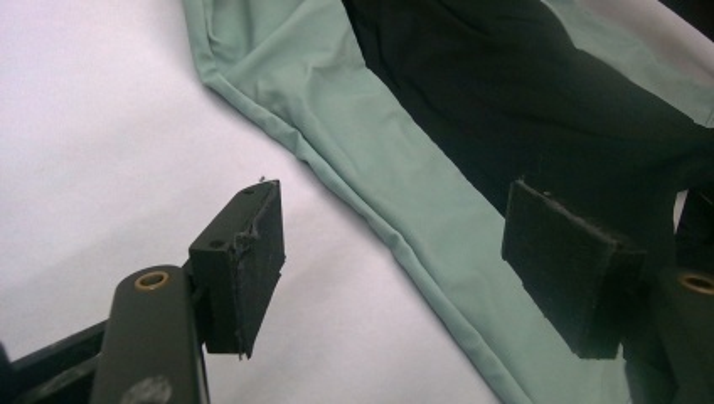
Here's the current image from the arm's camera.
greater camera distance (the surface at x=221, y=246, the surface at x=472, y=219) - The surface at x=472, y=219.
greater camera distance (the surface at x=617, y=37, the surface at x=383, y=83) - The surface at x=617, y=37.
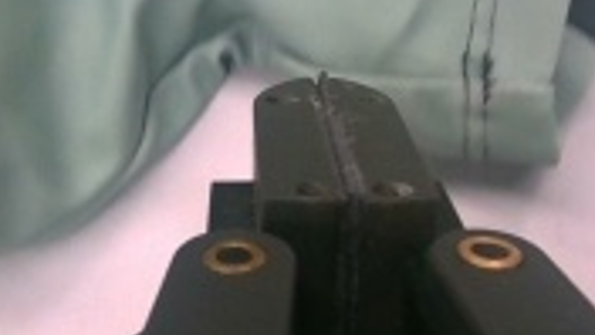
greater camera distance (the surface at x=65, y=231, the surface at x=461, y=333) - The surface at x=65, y=231.
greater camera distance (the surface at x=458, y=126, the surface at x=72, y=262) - The surface at x=72, y=262.
